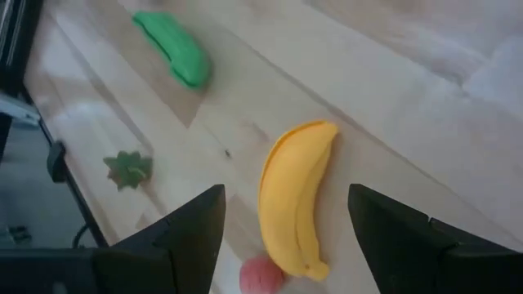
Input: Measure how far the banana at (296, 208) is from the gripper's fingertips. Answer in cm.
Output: 4.6 cm
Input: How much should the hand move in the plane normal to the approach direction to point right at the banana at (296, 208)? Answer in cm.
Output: 0.9 cm to the right and 2.9 cm down
